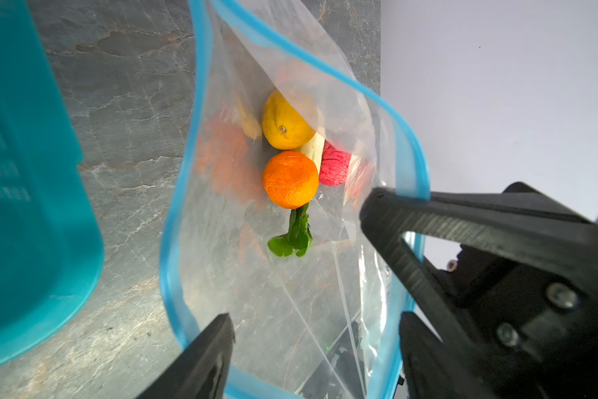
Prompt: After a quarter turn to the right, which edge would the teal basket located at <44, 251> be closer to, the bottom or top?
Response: Top

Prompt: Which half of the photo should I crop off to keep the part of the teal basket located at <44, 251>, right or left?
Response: Right

